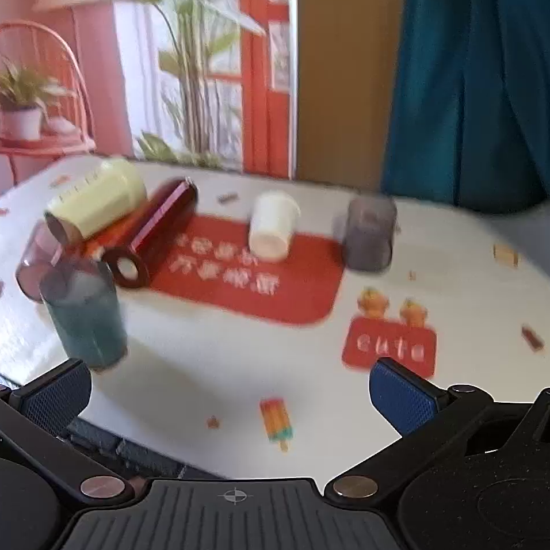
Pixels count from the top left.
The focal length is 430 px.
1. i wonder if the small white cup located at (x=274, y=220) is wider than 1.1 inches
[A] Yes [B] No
A
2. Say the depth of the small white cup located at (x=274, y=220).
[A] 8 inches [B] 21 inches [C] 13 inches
B
